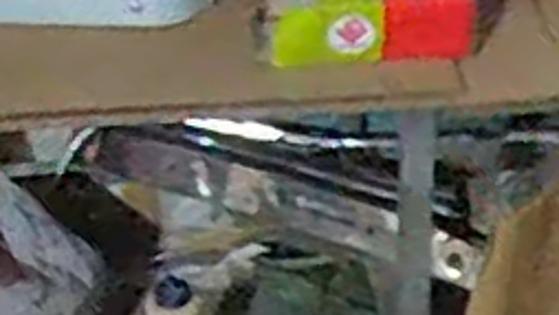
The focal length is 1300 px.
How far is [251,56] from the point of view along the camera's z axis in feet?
3.473

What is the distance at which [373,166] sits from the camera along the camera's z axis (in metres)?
1.715

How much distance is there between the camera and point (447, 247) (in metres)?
1.506

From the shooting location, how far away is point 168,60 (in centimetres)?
103.0

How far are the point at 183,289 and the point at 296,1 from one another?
1.795ft

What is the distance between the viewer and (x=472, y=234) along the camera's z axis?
1.471m

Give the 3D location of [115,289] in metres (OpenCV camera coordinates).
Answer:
(-0.207, 0.167, 1.651)

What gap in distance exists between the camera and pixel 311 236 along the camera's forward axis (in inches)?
67.73

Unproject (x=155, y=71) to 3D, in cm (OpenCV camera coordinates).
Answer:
(-9.8, -6.8, 102.5)

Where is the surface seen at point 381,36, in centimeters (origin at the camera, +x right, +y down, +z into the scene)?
(8.0, -9.5, 103.0)

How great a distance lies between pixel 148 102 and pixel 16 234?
596 mm

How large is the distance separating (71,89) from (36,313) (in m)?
0.564

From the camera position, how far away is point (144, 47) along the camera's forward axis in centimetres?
106.0

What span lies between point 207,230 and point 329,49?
33.53 inches

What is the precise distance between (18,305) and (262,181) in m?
0.366

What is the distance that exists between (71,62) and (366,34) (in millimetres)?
236

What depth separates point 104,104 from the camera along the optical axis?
1.004 m

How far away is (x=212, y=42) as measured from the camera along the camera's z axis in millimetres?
1058
